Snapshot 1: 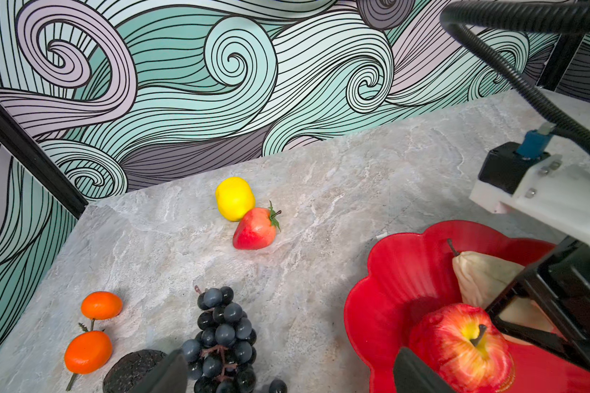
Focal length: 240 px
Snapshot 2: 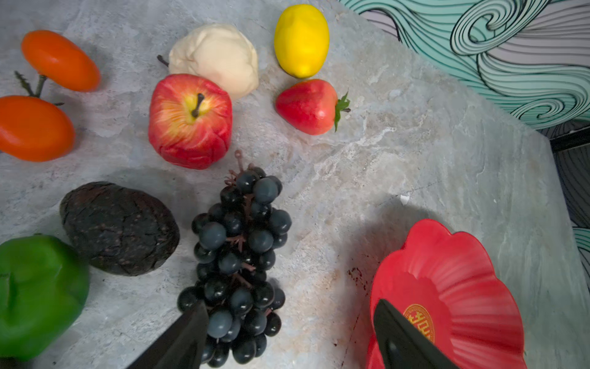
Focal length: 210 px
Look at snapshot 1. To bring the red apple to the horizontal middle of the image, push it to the left.
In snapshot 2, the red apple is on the left.
